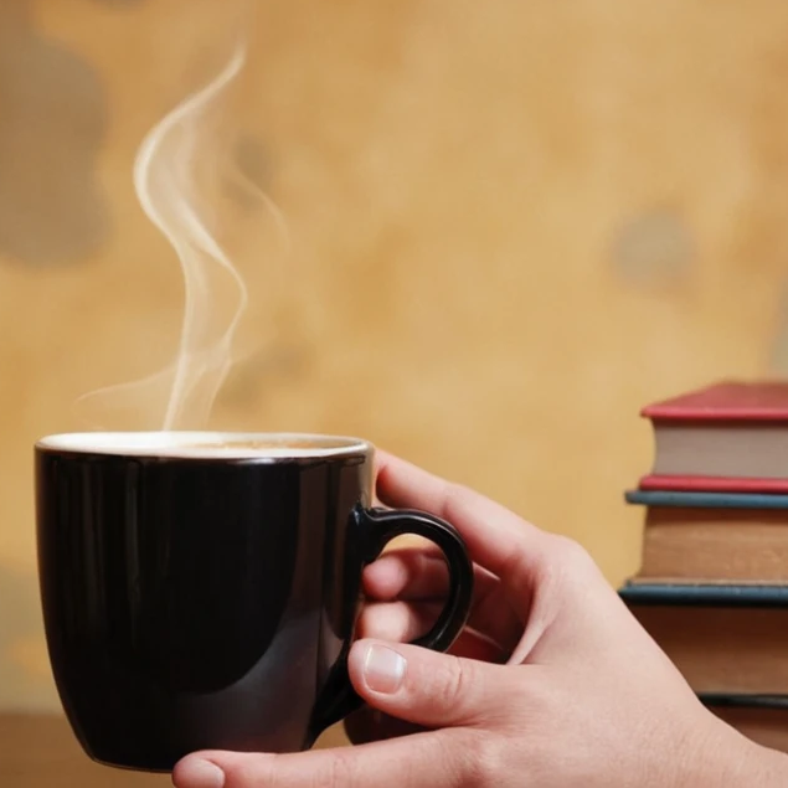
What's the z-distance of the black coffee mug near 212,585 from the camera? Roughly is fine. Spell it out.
fifty centimetres
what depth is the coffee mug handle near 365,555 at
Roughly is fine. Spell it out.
fifty-three centimetres
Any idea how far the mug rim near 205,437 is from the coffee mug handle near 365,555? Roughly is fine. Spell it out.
eight centimetres
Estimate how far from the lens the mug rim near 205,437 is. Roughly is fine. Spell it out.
fifty-nine centimetres
